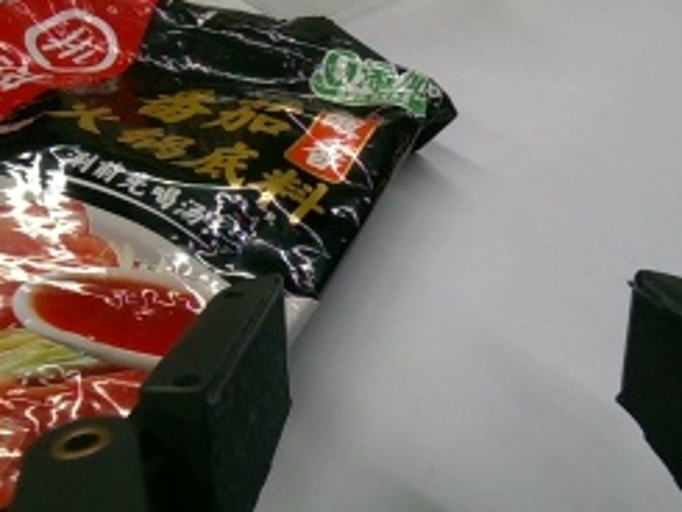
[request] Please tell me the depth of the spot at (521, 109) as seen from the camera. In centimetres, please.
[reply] 24.0cm
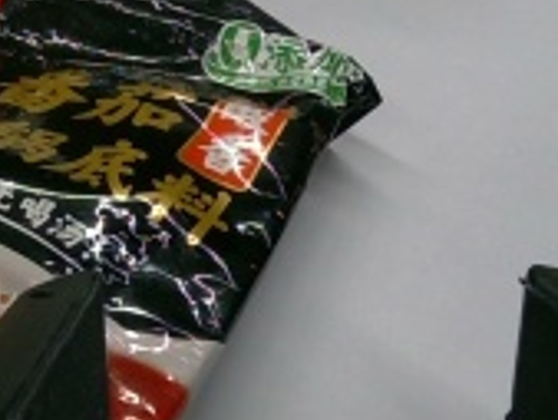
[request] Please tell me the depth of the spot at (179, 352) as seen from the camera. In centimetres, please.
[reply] 12.3cm
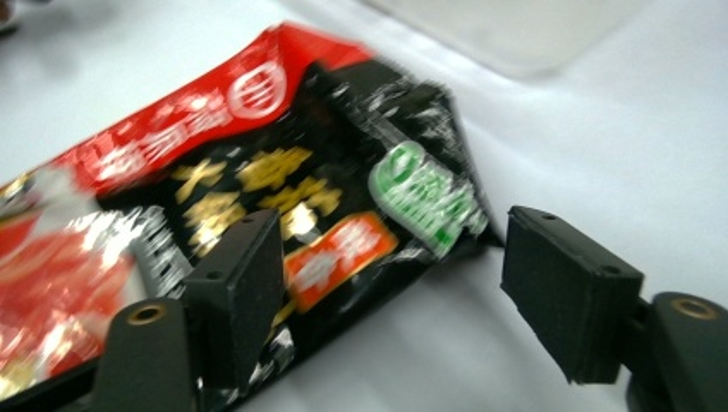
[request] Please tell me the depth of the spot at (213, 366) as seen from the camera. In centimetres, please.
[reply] 6.6cm
